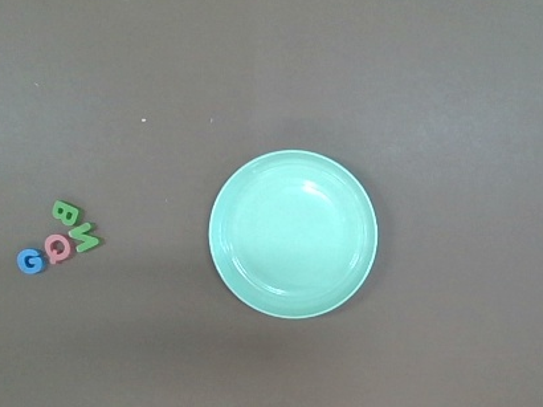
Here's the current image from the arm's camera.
### Set the gripper width for the green plate: how wide is it? Tell me briefly.
Something like 196mm.

### Find the distance between the green plate and the camera. Tell me briefly.
Around 622mm.

